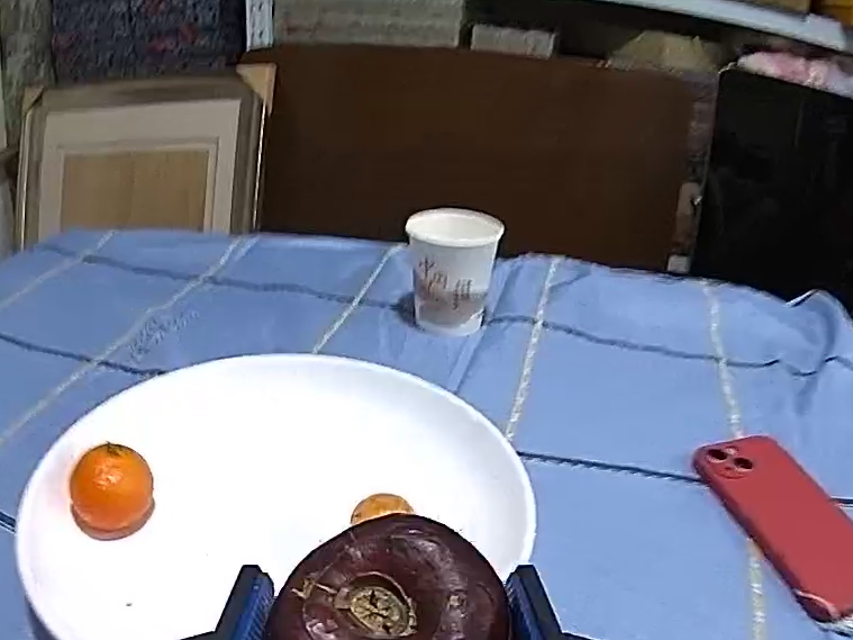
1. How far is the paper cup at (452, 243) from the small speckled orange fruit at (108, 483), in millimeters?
~291 millimeters
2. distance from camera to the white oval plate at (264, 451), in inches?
16 inches or so.
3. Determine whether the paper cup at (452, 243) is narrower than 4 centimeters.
No
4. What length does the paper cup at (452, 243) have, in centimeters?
It measures roughly 10 centimeters.
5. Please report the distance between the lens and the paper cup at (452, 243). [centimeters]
Around 49 centimeters.
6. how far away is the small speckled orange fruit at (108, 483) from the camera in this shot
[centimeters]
The camera is 32 centimeters from the small speckled orange fruit at (108, 483).
